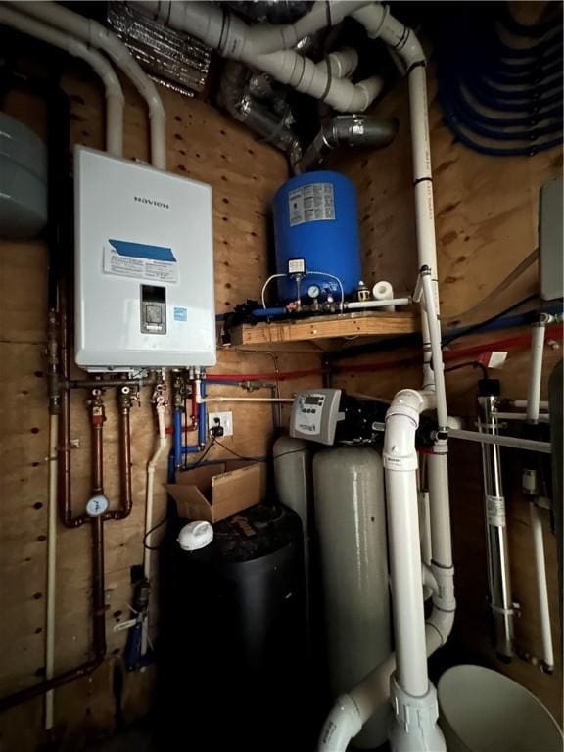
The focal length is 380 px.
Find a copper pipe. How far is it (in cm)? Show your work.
Pixel: (65, 425)
Edge pixels: (63, 282), (69, 527)
Apparent size = √((69 − 63)² + (527 − 282)²) = 245 px
Actual size ≈ 81.4 cm
Depth = focal length × actual size / apparent size = 380 × 81.4 / 245 = 126.3 cm
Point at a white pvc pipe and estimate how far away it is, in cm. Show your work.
Pixel: (420, 147)
Edge pixels: (382, 6), (432, 388)
Apparent size = √((432 − 382)² + (388 − 6)²) = 385 px
Actual size ≈ 136.8 cm
Depth = focal length × actual size / apparent size = 380 × 136.8 / 385 = 135.0 cm
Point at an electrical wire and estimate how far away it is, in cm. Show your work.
Pixel: (487, 320)
Edge pixels: (443, 344), (537, 295)
Apparent size = √((537 − 443)² + (344 − 295)²) = 106 px
Actual size ≈ 37.6 cm
Depth = focal length × actual size / apparent size = 380 × 37.6 / 106 = 134.8 cm
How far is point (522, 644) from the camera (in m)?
1.19
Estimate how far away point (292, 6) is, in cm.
106.4
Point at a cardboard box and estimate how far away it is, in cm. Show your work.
Pixel: (218, 492)
Edge pixels: (173, 498), (265, 483)
Apparent size = √((265 − 173)² + (498 − 483)²) = 93 px
Actual size ≈ 32.9 cm
Depth = focal length × actual size / apparent size = 380 × 32.9 / 93 = 134.4 cm
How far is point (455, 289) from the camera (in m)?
1.37
